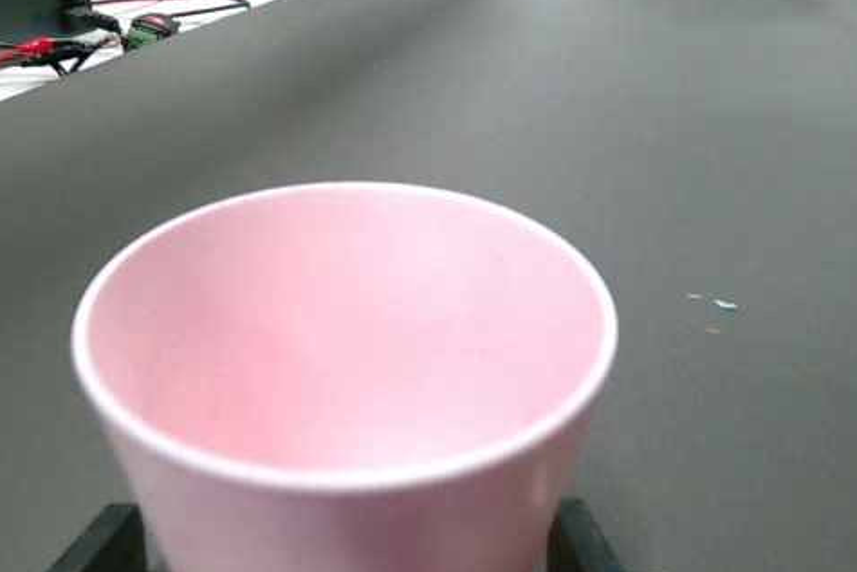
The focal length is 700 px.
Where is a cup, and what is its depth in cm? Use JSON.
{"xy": [352, 439], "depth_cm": 15.9}
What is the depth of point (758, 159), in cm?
36.6
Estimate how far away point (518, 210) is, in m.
0.312
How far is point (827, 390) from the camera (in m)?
0.205
